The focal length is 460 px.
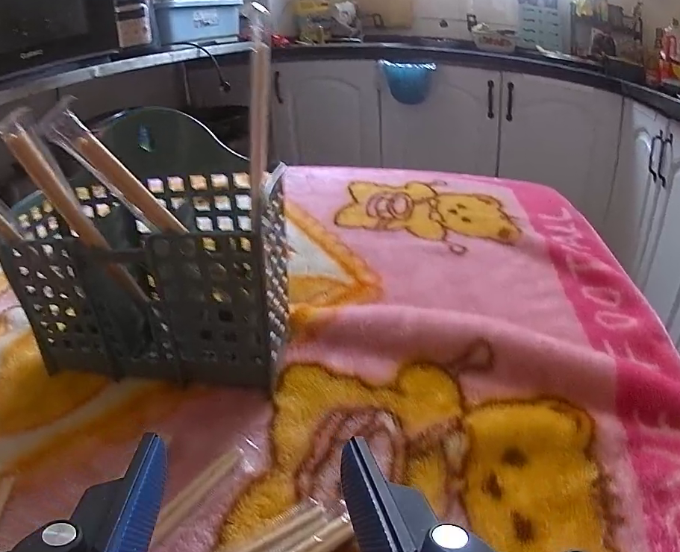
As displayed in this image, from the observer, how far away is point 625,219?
115.5cm

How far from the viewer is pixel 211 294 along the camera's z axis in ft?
0.78

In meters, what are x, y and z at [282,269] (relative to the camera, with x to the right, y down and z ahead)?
(-0.035, -0.004, 0.280)

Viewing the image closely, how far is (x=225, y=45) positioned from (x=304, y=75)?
0.32m

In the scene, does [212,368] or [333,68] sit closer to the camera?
[212,368]

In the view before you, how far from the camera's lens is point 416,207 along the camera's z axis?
53.6 centimetres

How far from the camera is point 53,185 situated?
187mm

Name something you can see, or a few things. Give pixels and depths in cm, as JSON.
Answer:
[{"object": "black microwave", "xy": [27, 27], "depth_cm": 66.8}]

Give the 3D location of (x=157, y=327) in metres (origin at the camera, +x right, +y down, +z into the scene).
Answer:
(-0.107, 0.029, 0.253)

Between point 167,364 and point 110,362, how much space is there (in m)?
0.04

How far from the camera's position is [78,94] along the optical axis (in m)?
1.23

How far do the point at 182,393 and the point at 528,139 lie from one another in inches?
55.62

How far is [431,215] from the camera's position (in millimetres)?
515

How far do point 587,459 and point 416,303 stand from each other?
0.586 ft

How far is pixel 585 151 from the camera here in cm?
129.8

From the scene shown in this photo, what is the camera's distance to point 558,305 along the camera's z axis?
0.36 metres

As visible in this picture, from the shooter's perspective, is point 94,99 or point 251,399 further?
point 94,99
